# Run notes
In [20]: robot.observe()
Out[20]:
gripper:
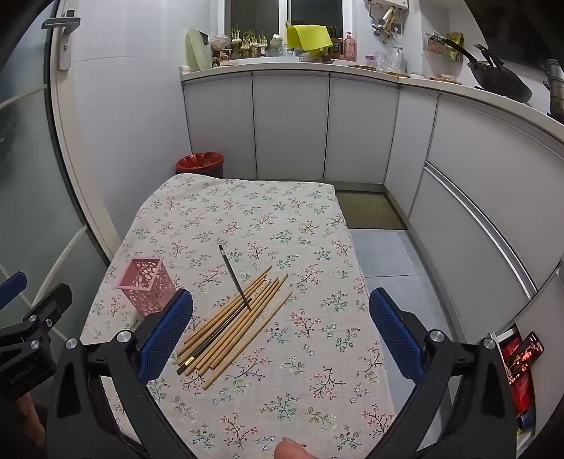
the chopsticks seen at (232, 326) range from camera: 34.2 cm
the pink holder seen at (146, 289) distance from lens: 28.4 cm
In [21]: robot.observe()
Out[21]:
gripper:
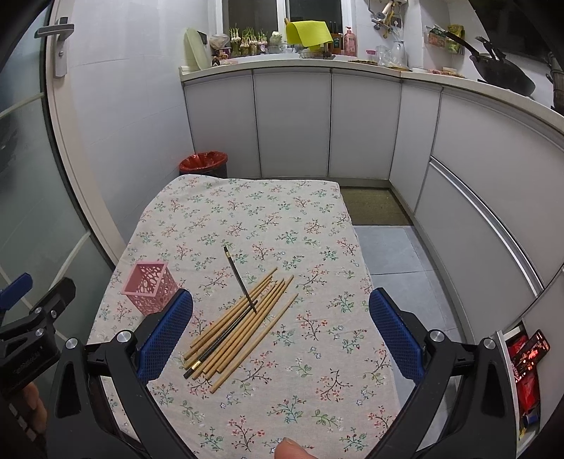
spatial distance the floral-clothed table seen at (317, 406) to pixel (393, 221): 102.3 cm
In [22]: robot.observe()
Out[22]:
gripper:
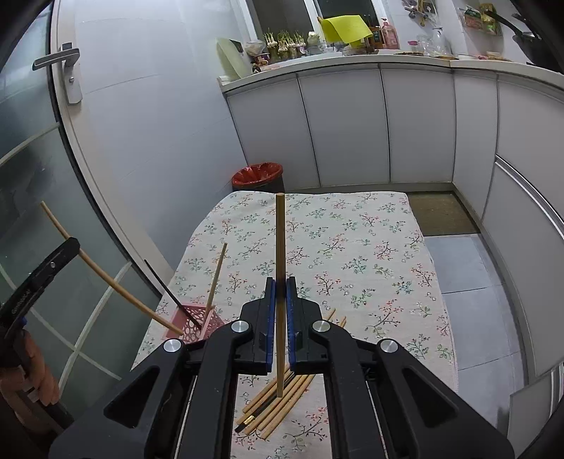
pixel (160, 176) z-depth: 64.9 cm
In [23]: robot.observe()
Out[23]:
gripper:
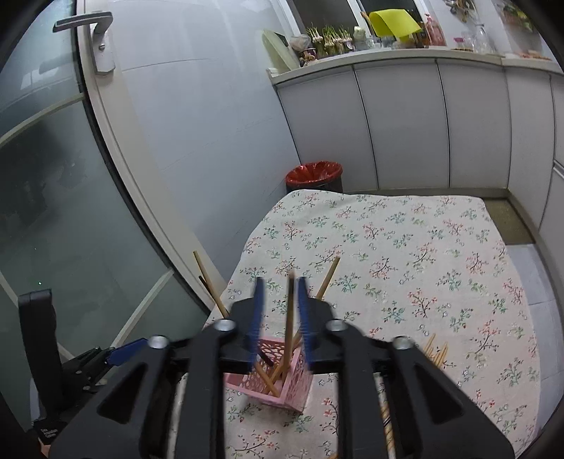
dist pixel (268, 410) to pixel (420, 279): 32.8 cm
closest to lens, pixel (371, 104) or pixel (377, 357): Pixel (377, 357)
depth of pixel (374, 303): 32.5 cm
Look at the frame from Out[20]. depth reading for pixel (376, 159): 116.4 cm
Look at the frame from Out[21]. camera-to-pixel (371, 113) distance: 98.7 cm
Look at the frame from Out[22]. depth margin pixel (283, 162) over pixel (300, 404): 92.6 cm
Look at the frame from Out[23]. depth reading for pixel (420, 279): 32.4 cm
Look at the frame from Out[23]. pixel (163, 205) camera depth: 34.2 cm
